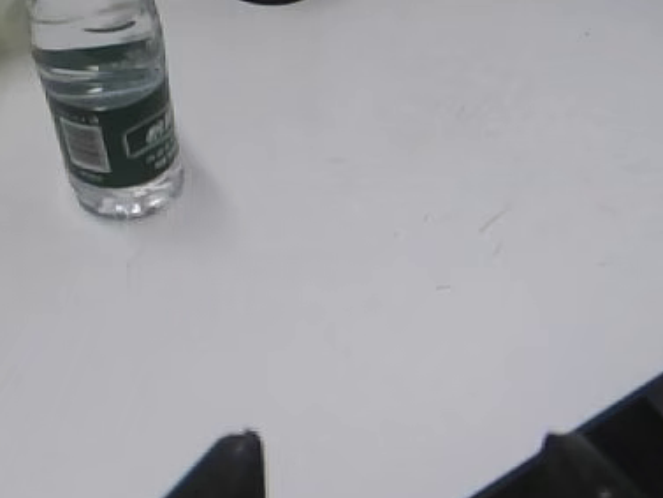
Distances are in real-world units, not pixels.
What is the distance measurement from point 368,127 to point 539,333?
16.8 centimetres

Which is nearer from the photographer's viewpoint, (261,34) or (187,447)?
(187,447)

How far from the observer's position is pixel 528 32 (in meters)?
0.585

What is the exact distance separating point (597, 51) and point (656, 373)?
0.823 feet

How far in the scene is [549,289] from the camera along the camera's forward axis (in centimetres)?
44.5

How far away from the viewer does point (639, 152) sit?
0.514 m

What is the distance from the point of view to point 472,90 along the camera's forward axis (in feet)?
1.784

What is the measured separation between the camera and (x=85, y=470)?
14.73 inches

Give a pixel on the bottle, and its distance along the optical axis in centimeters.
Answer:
(108,87), 39.8 centimeters

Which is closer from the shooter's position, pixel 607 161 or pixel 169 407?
pixel 169 407

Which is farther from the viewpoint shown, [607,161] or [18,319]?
[607,161]

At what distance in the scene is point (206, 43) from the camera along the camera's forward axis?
22.21 inches

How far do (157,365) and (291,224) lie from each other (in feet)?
0.353

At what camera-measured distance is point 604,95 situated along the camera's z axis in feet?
1.789

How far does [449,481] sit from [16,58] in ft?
1.207

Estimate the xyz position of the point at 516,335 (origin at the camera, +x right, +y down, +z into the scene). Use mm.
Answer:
(92, 43, 426)

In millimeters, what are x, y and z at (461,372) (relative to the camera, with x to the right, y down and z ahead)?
(62, 59, 411)

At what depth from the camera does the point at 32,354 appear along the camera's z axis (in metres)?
0.410
